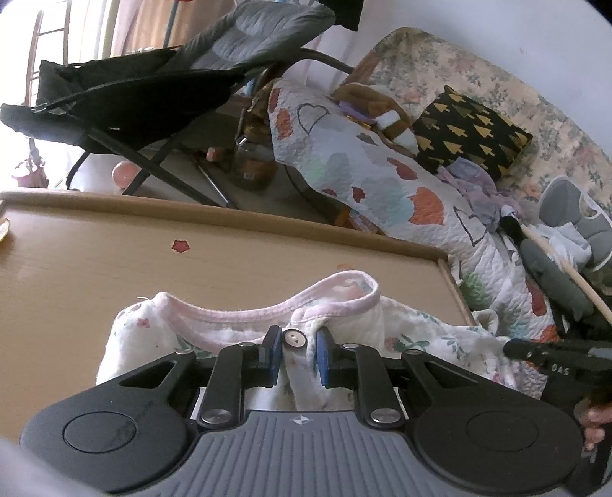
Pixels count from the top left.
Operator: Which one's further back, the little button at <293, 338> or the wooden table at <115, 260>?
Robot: I think the wooden table.
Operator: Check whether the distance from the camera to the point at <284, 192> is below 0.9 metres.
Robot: No
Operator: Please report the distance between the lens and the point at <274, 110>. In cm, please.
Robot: It's 90.9 centimetres away.
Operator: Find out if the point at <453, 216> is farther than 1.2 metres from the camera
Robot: No
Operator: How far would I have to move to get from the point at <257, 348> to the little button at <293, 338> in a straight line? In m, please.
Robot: My estimate is 0.033 metres.
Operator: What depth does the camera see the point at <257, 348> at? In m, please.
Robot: Approximately 0.106 metres.
